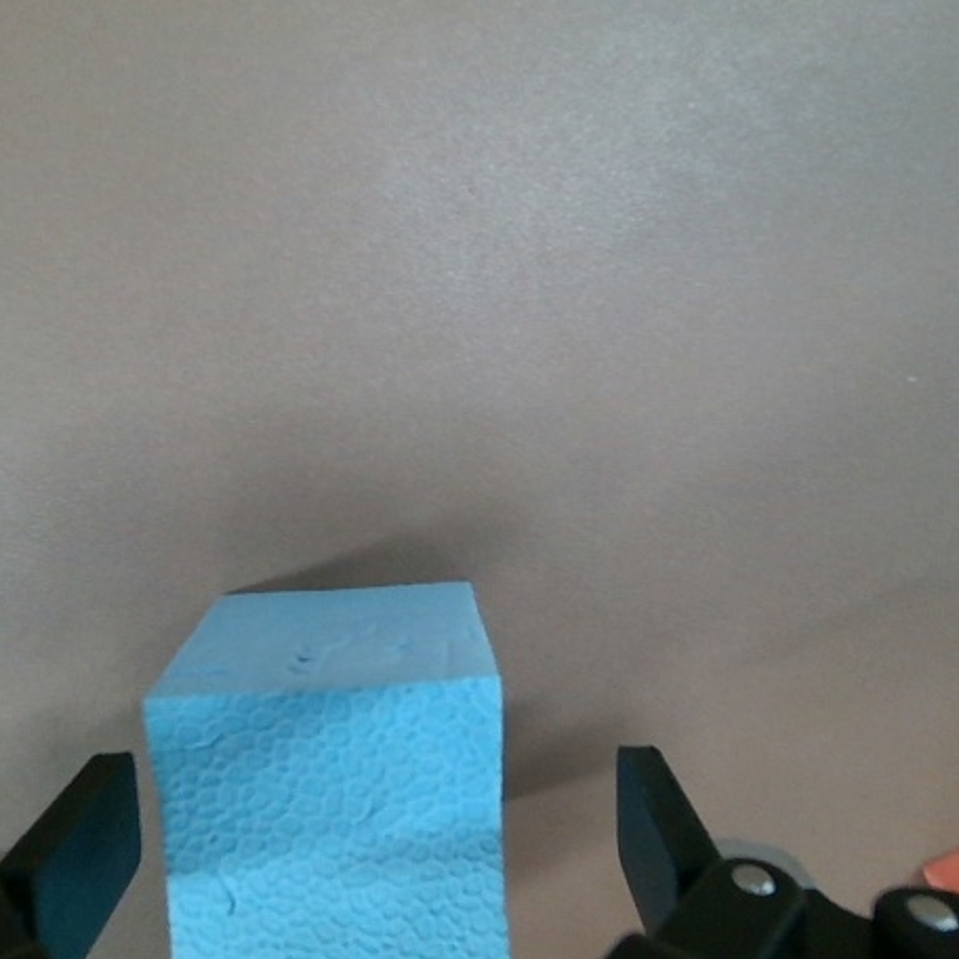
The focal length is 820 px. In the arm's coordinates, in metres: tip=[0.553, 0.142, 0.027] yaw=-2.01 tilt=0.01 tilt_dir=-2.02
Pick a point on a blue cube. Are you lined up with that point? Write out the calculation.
Blue cube: at (329, 793)
Spot straight below the gripper: (378, 764)
Offset right in the picture ~ -0.008 m
Offset up in the picture ~ 0.007 m (measured parallel to the ground, though from here the point appears below the landing spot)
Picture right, in the arm's axes = (cos(yaw), sin(yaw)) = (cos(-2.01), sin(-2.01)) = (-0.425, -0.905)
Picture up, in the arm's axes = (-sin(yaw), cos(yaw)) = (0.905, -0.425)
Move = offset right * picture right + offset up * picture up = -0.008 * (-0.425, -0.905) + 0.007 * (0.905, -0.425) = (0.010, 0.004) m
Goal = tip + move = (0.553, 0.142) + (0.010, 0.004) = (0.563, 0.146) m
Distance to move = sqrt(0.010**2 + 0.004**2) = 0.011 m
Lined up (within 0.02 m)? 0.011 < 0.02, so yes
